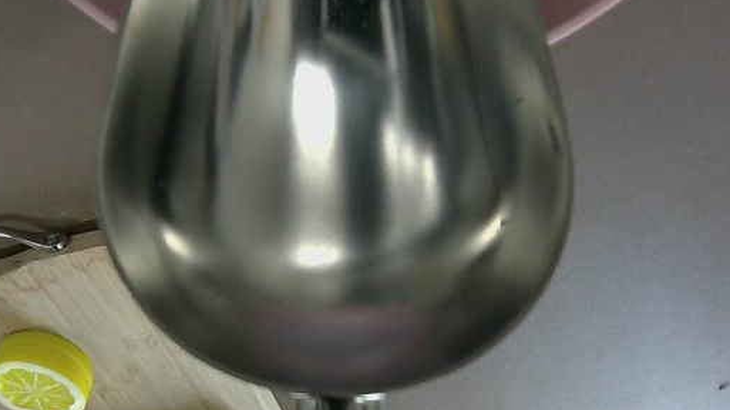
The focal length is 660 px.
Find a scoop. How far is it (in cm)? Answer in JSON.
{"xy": [336, 164], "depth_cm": 10.3}
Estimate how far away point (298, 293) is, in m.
0.108
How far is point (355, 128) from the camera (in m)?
0.102
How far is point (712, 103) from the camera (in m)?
0.275
